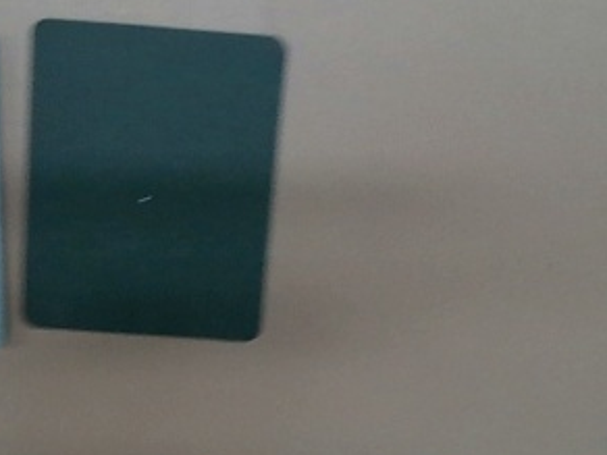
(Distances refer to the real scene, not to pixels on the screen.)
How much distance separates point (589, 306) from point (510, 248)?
0.07 metres

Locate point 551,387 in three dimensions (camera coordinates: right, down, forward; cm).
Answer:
(17.4, 11.3, 59.6)

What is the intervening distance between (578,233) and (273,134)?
221 mm

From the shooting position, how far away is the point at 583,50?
0.54 meters

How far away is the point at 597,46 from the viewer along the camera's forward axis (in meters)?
0.54

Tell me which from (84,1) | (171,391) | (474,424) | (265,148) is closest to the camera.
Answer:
(84,1)

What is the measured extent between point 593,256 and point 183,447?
1.027ft

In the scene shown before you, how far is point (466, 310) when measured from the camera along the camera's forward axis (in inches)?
22.56

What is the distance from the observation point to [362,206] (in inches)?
21.44

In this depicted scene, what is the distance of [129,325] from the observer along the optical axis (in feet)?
1.78

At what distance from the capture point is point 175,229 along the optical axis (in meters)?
0.53

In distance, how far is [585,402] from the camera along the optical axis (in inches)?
23.72

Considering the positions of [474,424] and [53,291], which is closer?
[53,291]

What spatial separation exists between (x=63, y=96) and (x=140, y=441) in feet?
0.81

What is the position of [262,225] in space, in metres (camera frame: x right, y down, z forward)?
(-0.028, -0.002, 0.537)

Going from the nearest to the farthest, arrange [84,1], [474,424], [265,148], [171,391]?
[84,1]
[265,148]
[171,391]
[474,424]

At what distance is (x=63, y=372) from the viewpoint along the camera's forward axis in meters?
0.55

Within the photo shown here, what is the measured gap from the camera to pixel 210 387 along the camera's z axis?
561 millimetres

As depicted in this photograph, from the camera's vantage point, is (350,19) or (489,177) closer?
(350,19)

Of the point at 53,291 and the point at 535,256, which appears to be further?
the point at 535,256

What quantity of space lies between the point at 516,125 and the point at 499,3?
0.08 m

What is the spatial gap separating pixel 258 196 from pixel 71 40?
0.16 m

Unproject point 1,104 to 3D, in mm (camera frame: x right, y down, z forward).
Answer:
(-193, -78, 495)
